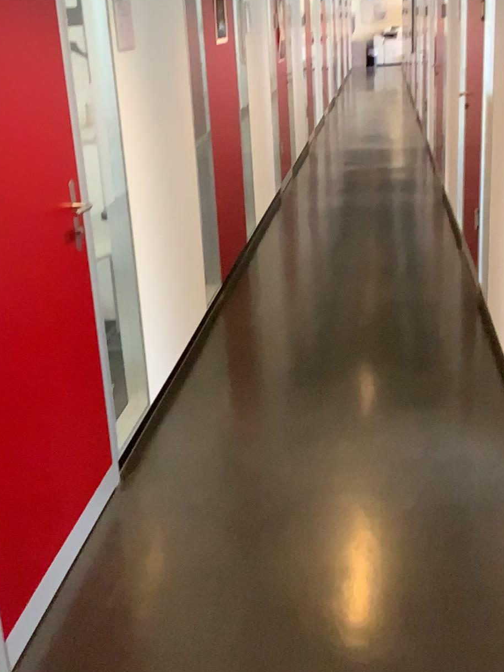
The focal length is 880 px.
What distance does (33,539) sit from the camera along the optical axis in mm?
2489

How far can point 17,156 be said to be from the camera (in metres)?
2.37

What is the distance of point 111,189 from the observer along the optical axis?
325cm

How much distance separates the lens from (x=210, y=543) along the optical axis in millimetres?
2826

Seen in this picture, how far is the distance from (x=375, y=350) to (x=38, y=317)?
2213 millimetres

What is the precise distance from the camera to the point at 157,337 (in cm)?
384

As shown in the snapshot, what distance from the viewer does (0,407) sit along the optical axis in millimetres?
2283

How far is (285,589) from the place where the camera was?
8.48ft

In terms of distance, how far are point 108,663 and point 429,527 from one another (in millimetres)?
1091

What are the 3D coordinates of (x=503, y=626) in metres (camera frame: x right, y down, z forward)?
(0.67, 0.77, 2.37)

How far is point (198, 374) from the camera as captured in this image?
4167 millimetres

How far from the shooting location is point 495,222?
3645 millimetres

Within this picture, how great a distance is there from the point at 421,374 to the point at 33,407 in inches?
82.0

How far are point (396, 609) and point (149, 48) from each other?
255 cm

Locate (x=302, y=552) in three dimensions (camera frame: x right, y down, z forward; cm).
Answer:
(15, 67, 275)

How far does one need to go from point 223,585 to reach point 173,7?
280 cm

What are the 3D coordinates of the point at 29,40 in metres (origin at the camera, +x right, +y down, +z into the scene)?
(-0.63, -0.83, 2.44)
